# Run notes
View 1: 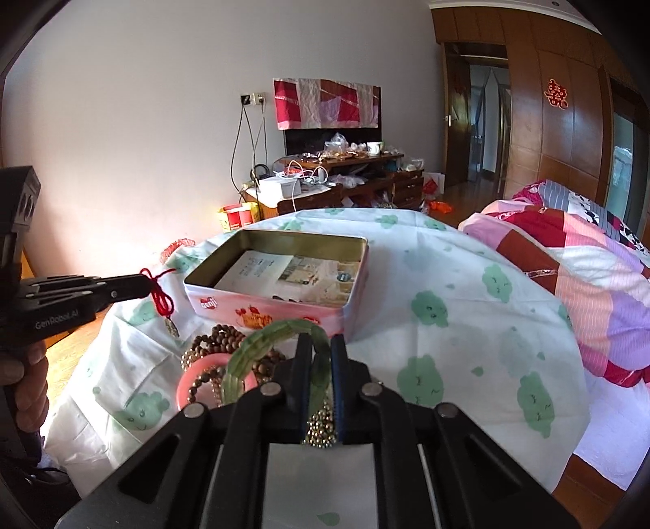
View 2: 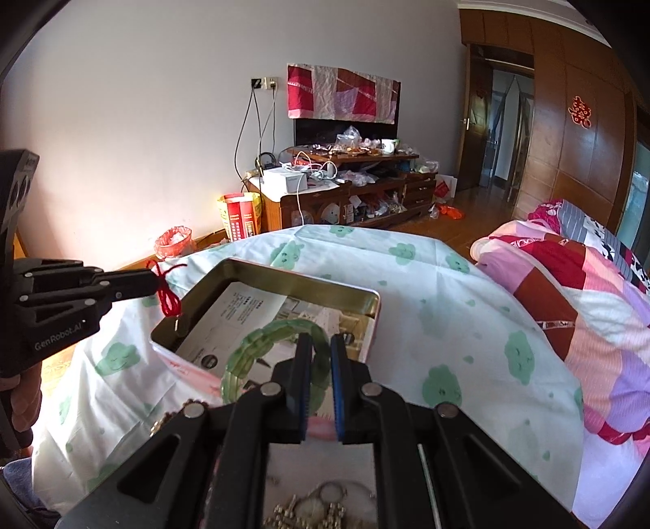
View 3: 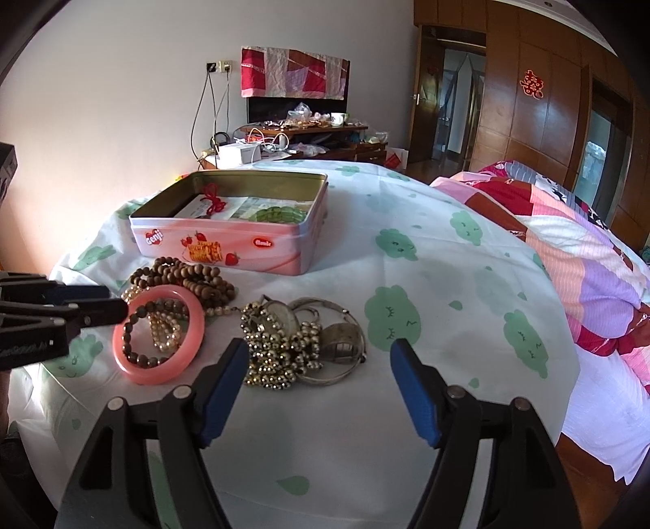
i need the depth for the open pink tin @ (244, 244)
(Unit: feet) 0.6 feet.
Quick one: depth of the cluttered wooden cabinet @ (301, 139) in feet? 4.8 feet.
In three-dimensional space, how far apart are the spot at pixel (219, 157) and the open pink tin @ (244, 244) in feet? 4.2 feet.
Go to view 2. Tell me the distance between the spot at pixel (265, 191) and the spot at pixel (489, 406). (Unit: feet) 4.4 feet.
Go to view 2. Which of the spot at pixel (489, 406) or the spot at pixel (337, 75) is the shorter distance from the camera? The spot at pixel (489, 406).
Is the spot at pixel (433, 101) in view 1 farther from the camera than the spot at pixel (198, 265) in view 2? Yes.
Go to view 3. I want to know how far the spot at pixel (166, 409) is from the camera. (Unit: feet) 0.2 feet.
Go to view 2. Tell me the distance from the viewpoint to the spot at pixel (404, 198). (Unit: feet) 5.6 feet.
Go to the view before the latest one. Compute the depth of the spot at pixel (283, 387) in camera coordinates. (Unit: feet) 0.3 feet.
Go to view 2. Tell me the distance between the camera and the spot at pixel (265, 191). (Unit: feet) 4.2 feet.
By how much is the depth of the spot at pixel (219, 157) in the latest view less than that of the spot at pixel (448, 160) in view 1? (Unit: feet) 4.7 feet.
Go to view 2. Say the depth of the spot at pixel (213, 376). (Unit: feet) 0.6 feet.
